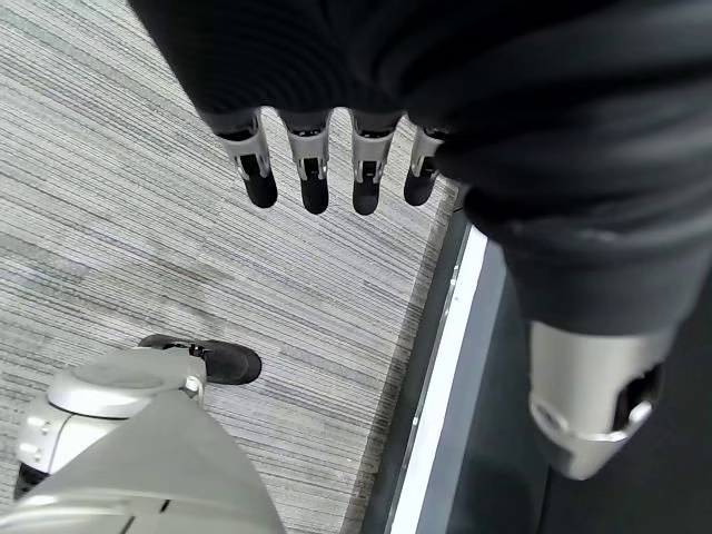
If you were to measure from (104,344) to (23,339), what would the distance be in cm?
9.5

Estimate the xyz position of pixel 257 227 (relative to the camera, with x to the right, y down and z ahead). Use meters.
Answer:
(-0.200, -0.110, 0.644)

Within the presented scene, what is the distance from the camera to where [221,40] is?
60mm

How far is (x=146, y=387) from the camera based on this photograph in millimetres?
260

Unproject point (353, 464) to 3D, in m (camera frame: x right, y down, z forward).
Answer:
(-0.025, 0.347, 0.684)

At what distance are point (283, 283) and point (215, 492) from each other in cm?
53.7

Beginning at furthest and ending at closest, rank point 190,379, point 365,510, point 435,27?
1. point 365,510
2. point 190,379
3. point 435,27

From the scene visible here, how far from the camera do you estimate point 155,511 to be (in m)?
0.12

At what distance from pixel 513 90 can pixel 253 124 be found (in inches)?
3.36

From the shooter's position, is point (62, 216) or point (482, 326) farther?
point (482, 326)

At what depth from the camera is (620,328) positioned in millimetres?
50

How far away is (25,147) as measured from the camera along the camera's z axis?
19.80 inches

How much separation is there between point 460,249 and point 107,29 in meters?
0.71

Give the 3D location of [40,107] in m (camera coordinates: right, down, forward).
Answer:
(-0.486, -0.269, 0.515)

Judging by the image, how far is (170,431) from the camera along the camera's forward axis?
0.19 meters

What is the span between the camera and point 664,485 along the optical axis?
1.716 feet

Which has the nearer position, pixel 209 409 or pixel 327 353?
pixel 209 409

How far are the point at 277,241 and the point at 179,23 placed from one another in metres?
0.62

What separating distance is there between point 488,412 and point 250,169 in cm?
64.4

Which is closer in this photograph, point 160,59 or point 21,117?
point 21,117

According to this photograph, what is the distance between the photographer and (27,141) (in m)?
0.51

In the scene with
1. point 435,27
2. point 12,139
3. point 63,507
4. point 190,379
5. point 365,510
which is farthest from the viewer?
point 365,510

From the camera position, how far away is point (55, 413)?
0.23 m
